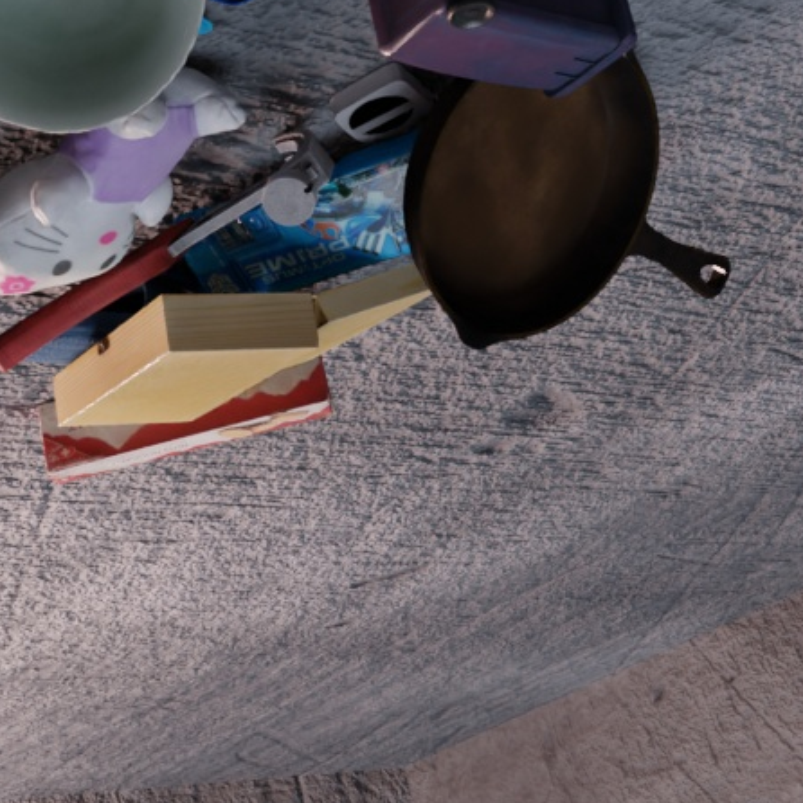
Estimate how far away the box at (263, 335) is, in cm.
132.3
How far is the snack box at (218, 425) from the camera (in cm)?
154.6
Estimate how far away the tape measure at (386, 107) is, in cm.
119.2
